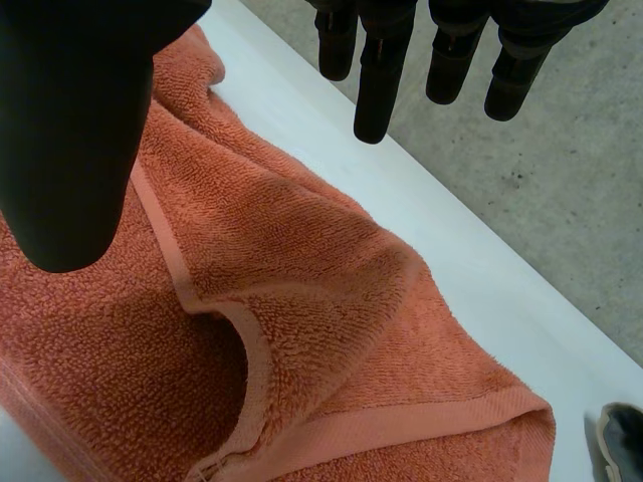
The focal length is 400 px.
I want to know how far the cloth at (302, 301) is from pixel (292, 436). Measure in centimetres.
4.4

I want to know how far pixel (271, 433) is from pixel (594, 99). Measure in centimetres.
55.2

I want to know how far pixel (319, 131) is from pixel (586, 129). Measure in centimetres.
33.1

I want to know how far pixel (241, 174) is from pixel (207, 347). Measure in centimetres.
9.3

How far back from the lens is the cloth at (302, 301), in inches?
5.3

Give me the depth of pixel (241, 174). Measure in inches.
7.9

